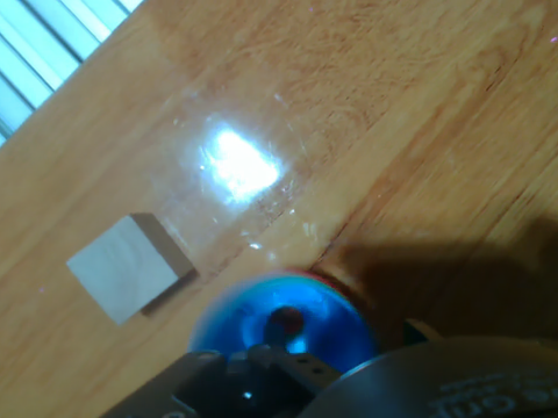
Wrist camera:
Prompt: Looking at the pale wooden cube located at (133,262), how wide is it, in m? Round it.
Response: about 0.06m

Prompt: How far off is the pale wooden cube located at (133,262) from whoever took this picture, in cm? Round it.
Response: about 31cm

